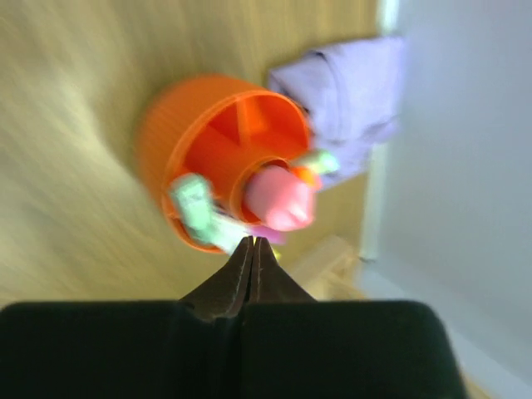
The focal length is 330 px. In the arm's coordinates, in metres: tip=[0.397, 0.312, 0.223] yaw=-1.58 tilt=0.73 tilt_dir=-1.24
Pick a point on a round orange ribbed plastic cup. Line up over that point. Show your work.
Round orange ribbed plastic cup: at (217, 126)
Spot straight below the gripper: (103, 115)
Gap right in the picture ≈ 0.072 m
Gap up in the picture ≈ -0.011 m
Picture right, in the arm's axes = (cos(yaw), sin(yaw)) = (cos(-1.58), sin(-1.58)) = (-0.009, -1.000)
Picture up, in the arm's axes = (-sin(yaw), cos(yaw)) = (1.000, -0.009)
Move = gap right × picture right + gap up × picture up = 0.072 × (-0.009, -1.000) + (-0.011) × (1.000, -0.009) = (-0.012, -0.072) m
Target = tip + move = (0.397, 0.312) + (-0.012, -0.072) = (0.385, 0.240) m
Length of the move = √((-0.012)² + (-0.072)²) = 0.073 m
Lined up already (within 0.02 m)? 0.073 ≥ 0.02, so no
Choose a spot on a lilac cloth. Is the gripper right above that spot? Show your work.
Lilac cloth: at (346, 83)
Spot straight below the gripper: (103, 115)
Gap right in the picture ≈ 0.263 m
Gap up in the picture ≈ -0.016 m (measured in the arm's xy plane; from this camera angle, the point appears above the landing spot)
Picture right, in the arm's axes = (cos(yaw), sin(yaw)) = (cos(-1.58), sin(-1.58)) = (-0.009, -1.000)
Picture up, in the arm's axes = (-sin(yaw), cos(yaw)) = (1.000, -0.009)
Move = gap right × picture right + gap up × picture up = 0.263 × (-0.009, -1.000) + (-0.016) × (1.000, -0.009) = (-0.018, -0.263) m
Target = tip + move = (0.397, 0.312) + (-0.018, -0.263) = (0.379, 0.049) m
Length of the move = √((-0.018)² + (-0.263)²) = 0.264 m
Lined up (within 0.02 m)? 0.264 ≥ 0.02, so no
